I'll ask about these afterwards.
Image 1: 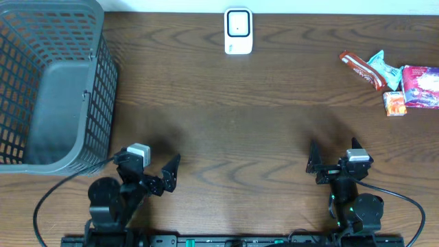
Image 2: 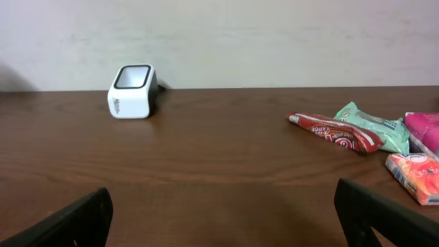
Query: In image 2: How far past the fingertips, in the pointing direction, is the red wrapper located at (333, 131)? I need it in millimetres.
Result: About 272 millimeters.
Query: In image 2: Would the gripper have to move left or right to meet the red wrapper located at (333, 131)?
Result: Right.
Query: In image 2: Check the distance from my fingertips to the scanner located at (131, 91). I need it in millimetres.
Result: About 412 millimeters.
